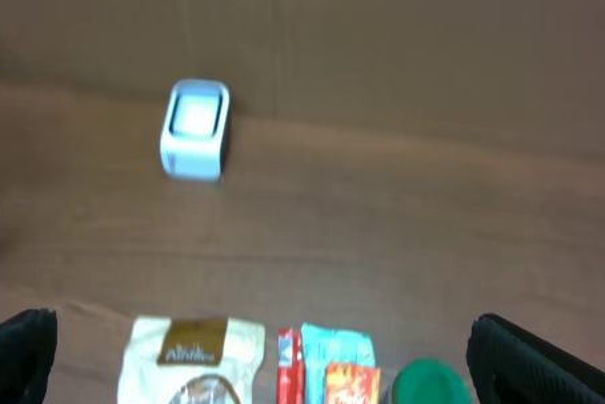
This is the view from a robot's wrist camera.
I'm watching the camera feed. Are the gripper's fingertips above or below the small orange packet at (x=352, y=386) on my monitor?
above
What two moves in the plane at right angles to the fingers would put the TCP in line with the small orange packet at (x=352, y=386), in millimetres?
85 mm right and 289 mm down
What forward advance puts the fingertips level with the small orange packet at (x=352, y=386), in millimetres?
225 mm
